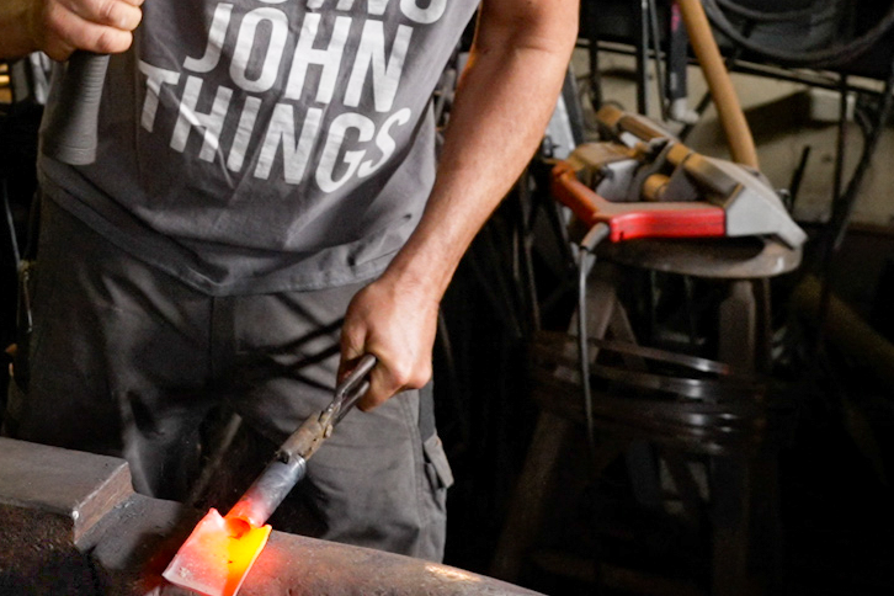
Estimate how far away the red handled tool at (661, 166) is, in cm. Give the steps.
Edges: (579, 144), (797, 246)
True size parallel to the image plane ≈ 36.1 cm
Size in pixels = √((797 − 579)² + (246 − 144)²) = 241 px
Focal length ≈ 1560 px
Distance = focal length × true size ÷ size in pixels = 1560 × 36.1 ÷ 241 = 233.7 cm
